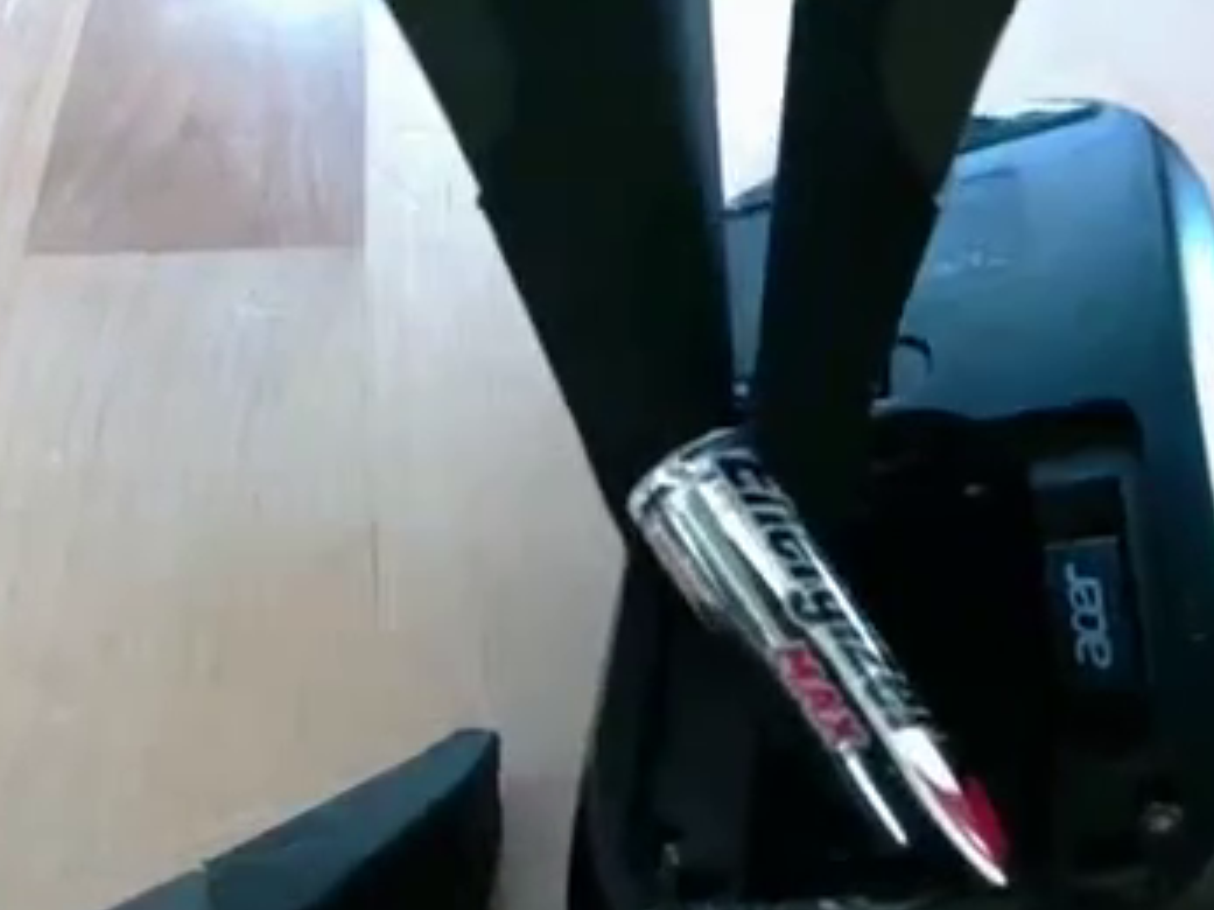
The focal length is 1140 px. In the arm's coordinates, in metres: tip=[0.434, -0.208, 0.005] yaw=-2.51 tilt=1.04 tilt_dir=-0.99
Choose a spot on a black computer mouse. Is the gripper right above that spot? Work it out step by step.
Black computer mouse: pixel (1194, 484)
Where the gripper would land: (849, 795)
Gap right in the image ≈ 0.020 m
Gap up in the image ≈ 0.005 m
Image right, in the arm's axes = (cos(yaw), sin(yaw)) = (cos(-2.51), sin(-2.51)) = (-0.807, -0.590)
Image up, in the arm's axes = (-sin(yaw), cos(yaw)) = (0.590, -0.807)
Move = gap right × image right + gap up × image up = 0.020 × (-0.807, -0.590) + 0.005 × (0.590, -0.807) = (-0.013, -0.016) m
Goal = tip + move = (0.434, -0.208) + (-0.013, -0.016) = (0.421, -0.224) m
Length of the move = √((-0.013)² + (-0.016)²) = 0.021 m
Lined up (within 0.02 m)? 0.021 ≥ 0.02, so no
